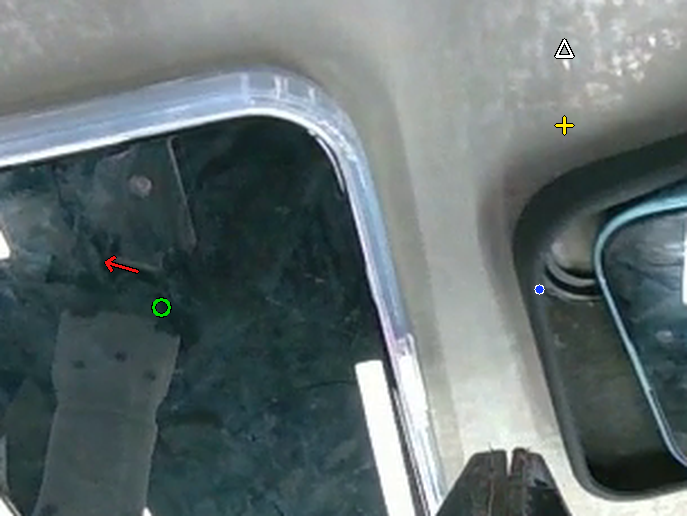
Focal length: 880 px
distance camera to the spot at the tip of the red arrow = 5.2 inches
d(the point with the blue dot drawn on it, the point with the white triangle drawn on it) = 1.5 inches
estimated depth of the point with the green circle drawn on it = 5.4 inches
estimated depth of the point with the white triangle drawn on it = 5.3 inches
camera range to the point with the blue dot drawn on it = 5.8 inches
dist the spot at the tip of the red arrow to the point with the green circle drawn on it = 0.4 inches
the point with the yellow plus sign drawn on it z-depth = 5.5 inches
